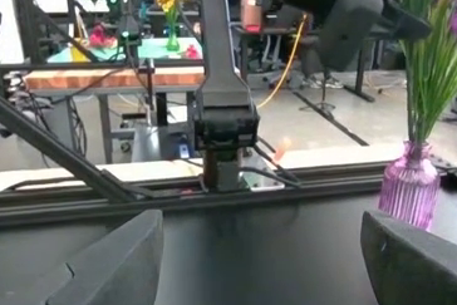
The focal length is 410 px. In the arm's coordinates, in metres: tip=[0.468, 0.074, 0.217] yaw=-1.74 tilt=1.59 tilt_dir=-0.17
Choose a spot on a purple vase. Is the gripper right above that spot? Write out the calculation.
Purple vase: at (409, 186)
Going straight down, the gripper lands: below the image
Gap right in the image: about 0.183 m
Gap up in the image: about 0.315 m
Image right, in the arm's axes = (cos(yaw), sin(yaw)) = (cos(-1.74), sin(-1.74)) = (-0.168, -0.986)
Image up, in the arm's axes = (-sin(yaw), cos(yaw)) = (0.986, -0.168)
Move = gap right * image right + gap up * image up = 0.183 * (-0.168, -0.986) + 0.315 * (0.986, -0.168) = (0.280, -0.233) m
Goal = tip + move = (0.468, 0.074) + (0.280, -0.233) = (0.748, -0.159) m
Distance to move = sqrt(0.280^2 + (-0.233)^2) = 0.364 m
Lined up (within 0.02 m)? 0.364 >= 0.02, so no
